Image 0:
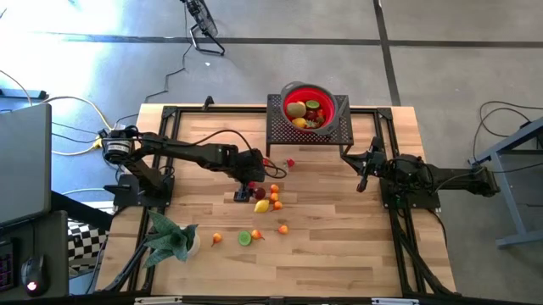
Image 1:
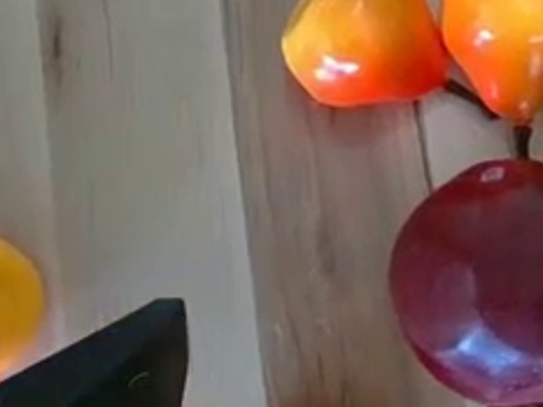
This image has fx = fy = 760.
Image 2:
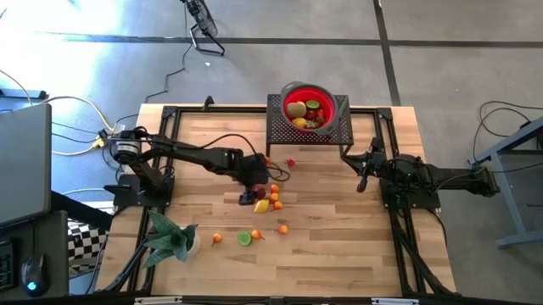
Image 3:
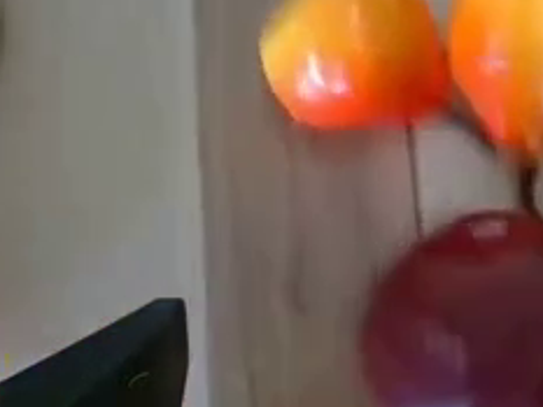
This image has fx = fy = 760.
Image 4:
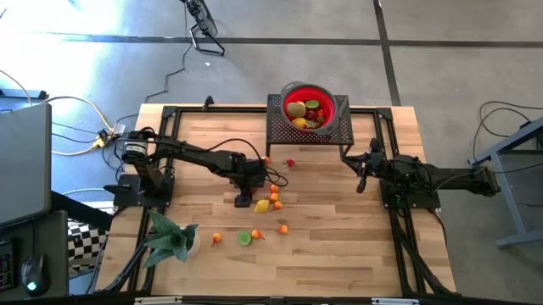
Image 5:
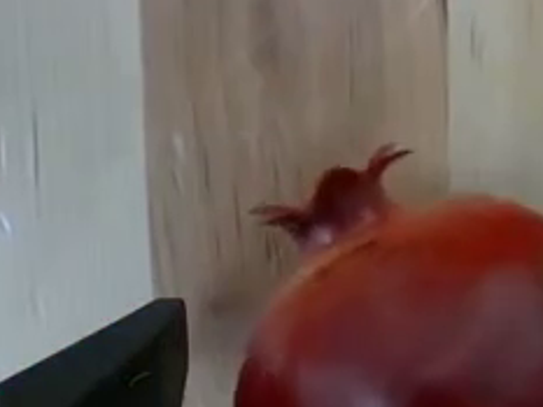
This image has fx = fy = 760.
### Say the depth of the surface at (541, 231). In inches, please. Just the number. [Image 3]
4.6

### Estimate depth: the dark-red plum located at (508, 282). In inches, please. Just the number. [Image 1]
5.0

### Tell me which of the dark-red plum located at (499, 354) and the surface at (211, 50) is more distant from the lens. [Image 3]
surface at (211, 50)

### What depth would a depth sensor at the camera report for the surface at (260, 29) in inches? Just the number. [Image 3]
6.2

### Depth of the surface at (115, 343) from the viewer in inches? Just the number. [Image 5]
3.6

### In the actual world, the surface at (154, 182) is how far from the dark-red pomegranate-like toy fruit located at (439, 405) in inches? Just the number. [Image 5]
2.2

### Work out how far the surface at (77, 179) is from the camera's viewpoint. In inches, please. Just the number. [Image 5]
4.4

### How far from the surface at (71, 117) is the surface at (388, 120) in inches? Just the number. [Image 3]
2.5

